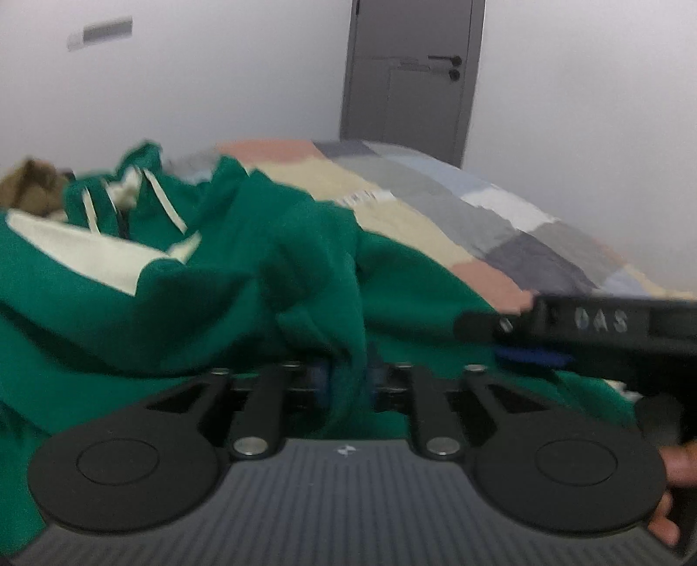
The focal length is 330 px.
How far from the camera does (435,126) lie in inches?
57.35

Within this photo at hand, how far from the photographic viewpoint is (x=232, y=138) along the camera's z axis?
1.578 meters

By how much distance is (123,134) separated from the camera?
3.920 feet

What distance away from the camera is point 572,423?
5.9cm

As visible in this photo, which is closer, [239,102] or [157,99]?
[157,99]

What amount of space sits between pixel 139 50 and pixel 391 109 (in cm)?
136.7

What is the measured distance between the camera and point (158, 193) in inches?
13.73

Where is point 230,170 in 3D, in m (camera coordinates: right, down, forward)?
(-0.127, -0.114, 0.325)

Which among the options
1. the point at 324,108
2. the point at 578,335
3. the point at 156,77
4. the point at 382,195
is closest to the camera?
the point at 578,335

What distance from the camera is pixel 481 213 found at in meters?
0.534

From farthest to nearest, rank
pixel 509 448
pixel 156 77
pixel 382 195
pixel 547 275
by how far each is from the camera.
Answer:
pixel 156 77
pixel 382 195
pixel 547 275
pixel 509 448

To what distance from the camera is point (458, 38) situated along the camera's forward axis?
45.38 inches

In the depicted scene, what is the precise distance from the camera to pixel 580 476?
0.139 ft

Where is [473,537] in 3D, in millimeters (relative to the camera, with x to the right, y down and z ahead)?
(19, 40, 36)

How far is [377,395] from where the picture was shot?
9.8cm

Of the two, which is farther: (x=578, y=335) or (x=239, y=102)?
(x=239, y=102)

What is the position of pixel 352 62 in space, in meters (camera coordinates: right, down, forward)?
(0.019, -1.326, 1.741)

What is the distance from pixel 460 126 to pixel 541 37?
59.4 cm

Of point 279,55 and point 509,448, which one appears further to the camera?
point 279,55

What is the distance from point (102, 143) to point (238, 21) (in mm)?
910

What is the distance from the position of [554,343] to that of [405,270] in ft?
0.345

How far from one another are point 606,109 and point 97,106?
210.0 cm

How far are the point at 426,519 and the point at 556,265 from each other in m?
0.468
